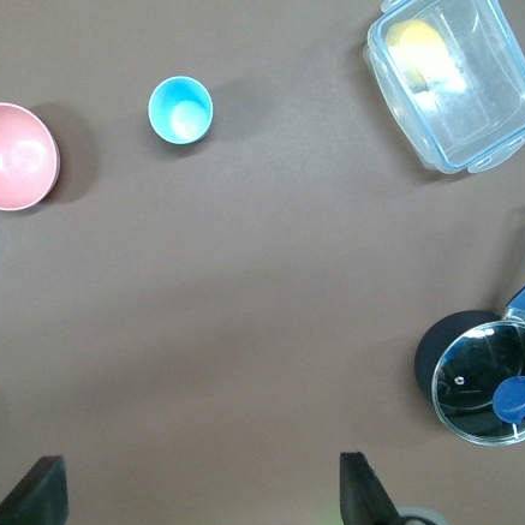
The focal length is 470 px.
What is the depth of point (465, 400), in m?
0.585
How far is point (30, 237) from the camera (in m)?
0.661
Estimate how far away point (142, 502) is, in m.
0.740
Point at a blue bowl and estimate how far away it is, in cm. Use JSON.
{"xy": [180, 111], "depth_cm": 60.6}
